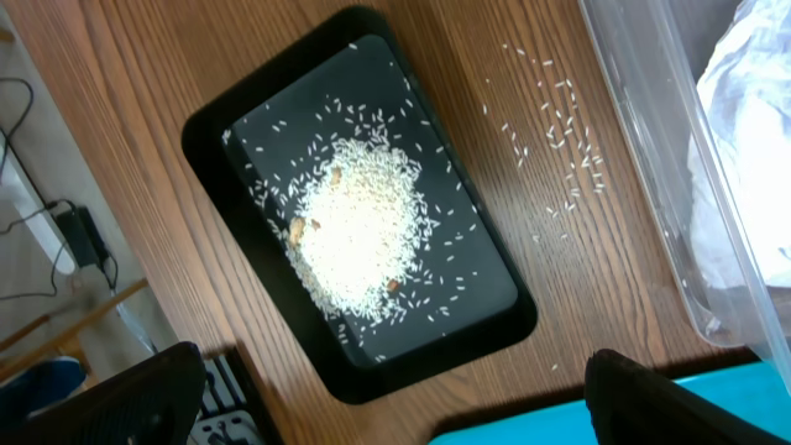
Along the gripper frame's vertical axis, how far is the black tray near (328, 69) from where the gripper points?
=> up: 0.042 meters
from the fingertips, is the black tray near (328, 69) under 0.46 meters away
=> yes
